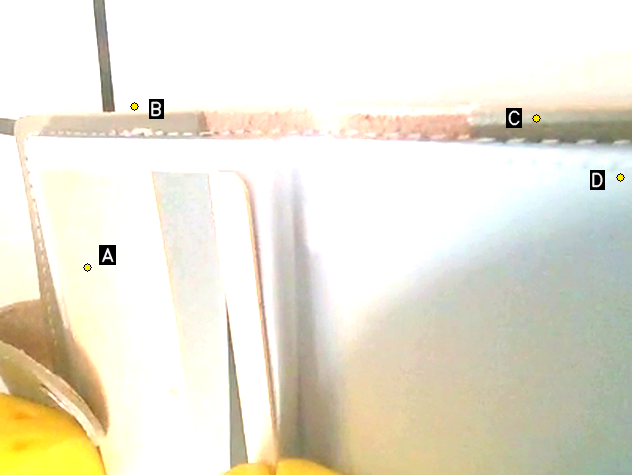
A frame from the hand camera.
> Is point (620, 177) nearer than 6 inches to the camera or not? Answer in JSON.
{"result": true}
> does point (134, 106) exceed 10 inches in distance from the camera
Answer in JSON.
{"result": false}
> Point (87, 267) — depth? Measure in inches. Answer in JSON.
{"result_in": 4.3}
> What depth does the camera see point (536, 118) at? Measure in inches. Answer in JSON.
{"result_in": 2.6}
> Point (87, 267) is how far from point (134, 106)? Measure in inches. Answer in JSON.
{"result_in": 1.2}
